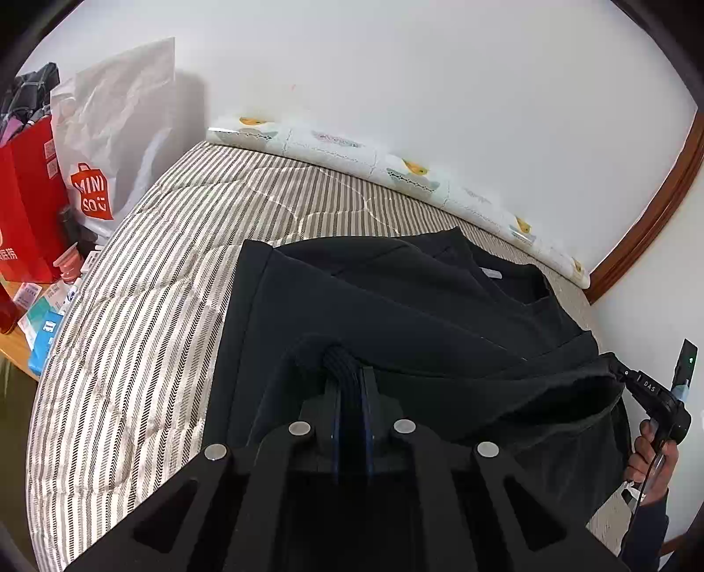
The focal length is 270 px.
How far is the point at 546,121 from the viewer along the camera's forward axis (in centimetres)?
29.5

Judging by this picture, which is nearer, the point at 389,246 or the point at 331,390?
the point at 331,390

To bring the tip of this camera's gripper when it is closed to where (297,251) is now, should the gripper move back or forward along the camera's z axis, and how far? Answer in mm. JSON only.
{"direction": "forward", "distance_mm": 84}

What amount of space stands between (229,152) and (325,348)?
0.322 meters

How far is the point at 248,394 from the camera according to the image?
0.133 meters

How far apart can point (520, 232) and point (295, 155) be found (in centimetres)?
41.1

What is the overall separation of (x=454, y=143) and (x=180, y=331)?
43.9cm

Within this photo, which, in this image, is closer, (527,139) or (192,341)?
(192,341)

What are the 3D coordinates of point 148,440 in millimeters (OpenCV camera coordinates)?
(-116, 79, 109)

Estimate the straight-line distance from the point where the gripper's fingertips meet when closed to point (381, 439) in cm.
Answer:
5.7

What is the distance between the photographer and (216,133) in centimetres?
28.5

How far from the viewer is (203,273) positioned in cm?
18.8

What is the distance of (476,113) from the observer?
31.1cm

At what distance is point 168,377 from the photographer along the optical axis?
0.136 metres

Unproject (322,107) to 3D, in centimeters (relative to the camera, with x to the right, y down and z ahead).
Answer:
(-3.8, -28.2, 31.3)

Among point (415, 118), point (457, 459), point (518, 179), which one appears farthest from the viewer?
point (518, 179)

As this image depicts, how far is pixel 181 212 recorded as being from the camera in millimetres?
215

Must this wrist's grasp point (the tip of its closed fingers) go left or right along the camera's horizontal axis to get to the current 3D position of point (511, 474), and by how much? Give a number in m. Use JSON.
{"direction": "right", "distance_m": 0.045}

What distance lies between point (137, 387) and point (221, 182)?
23.0 centimetres

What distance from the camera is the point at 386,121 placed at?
332mm

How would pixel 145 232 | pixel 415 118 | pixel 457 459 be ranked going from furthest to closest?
pixel 415 118, pixel 145 232, pixel 457 459

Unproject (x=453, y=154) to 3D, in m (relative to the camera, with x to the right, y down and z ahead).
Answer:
(0.169, -0.241, 0.367)

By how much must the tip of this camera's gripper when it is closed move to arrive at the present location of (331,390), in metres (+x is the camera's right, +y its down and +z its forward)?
(-0.007, -0.001, -0.028)

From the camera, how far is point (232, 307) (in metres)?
0.158

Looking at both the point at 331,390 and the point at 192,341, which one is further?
the point at 192,341

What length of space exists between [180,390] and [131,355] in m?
0.043

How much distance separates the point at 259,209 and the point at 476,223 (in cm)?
34.5
